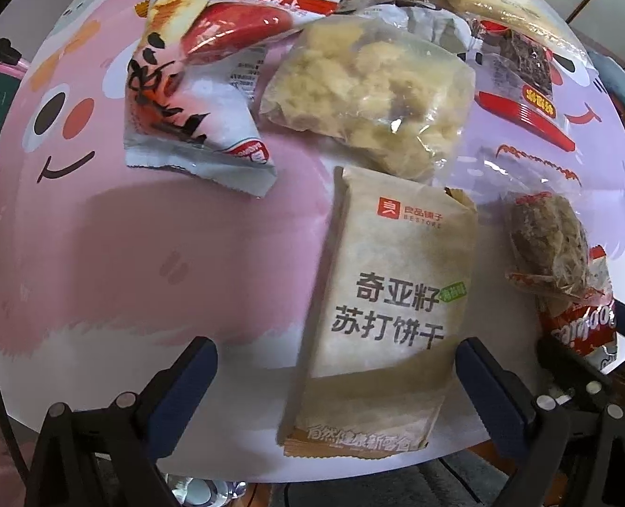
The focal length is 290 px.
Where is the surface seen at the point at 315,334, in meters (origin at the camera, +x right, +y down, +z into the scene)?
(0.001, 0.034, 0.118)

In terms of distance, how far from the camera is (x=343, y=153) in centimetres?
13.7

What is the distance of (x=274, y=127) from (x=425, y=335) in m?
0.124

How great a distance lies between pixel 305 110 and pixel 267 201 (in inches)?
1.80

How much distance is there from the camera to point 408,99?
110mm

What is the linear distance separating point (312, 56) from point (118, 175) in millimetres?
124

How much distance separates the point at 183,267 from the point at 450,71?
0.528ft

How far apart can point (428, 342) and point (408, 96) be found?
10.9 centimetres

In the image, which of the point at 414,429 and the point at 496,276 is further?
the point at 496,276

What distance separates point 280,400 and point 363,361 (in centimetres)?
4.4

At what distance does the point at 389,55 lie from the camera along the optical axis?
0.104 metres

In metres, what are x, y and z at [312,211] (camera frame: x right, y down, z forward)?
(0.000, -0.019, 0.133)

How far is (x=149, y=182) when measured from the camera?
13.6 centimetres

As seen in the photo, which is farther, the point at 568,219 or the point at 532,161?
the point at 532,161

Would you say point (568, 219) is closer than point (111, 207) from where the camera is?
Yes

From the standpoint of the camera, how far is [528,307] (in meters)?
0.125

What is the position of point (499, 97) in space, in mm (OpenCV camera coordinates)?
(115, -100, 134)

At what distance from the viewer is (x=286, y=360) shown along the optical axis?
0.407 feet

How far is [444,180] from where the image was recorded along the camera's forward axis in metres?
0.134

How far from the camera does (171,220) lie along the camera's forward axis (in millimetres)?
133

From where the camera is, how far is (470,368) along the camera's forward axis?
3.61 inches
